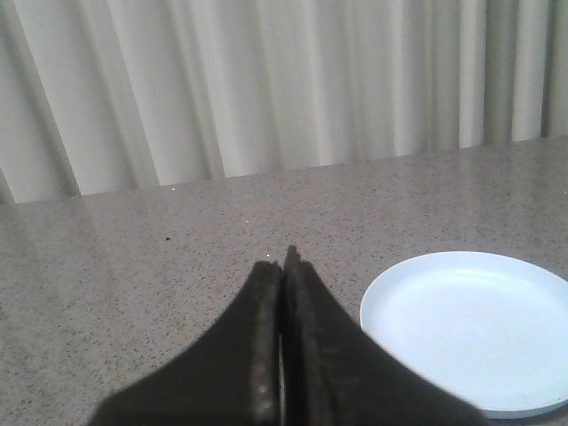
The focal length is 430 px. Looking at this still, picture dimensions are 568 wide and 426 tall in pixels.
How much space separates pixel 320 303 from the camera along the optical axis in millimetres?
95

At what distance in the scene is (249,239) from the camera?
578 millimetres

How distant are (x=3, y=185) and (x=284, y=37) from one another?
0.616 meters

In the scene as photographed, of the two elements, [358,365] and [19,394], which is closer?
[358,365]

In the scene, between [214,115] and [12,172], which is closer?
[214,115]

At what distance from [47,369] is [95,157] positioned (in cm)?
48.1

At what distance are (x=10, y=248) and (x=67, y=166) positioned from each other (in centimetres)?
22.6

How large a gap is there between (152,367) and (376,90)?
55.0cm

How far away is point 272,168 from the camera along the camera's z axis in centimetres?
80.5

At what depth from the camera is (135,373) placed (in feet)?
1.280

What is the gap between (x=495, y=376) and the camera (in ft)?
1.072

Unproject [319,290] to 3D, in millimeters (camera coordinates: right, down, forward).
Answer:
(8, 23, 101)

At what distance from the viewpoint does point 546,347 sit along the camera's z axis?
1.127 feet

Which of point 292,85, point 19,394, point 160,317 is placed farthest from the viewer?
point 292,85

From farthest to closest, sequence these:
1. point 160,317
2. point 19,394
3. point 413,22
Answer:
point 413,22 → point 160,317 → point 19,394

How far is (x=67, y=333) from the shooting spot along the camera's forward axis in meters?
0.460

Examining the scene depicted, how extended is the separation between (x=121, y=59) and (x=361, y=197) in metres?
0.458

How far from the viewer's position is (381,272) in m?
0.467

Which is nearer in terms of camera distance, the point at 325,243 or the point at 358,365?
the point at 358,365

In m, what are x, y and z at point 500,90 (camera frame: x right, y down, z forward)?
(0.359, -0.171, 0.728)

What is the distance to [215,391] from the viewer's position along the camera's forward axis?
0.201 ft

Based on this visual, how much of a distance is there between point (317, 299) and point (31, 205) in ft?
2.939

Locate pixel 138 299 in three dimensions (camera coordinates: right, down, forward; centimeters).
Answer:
(-16.5, 12.0, 49.4)
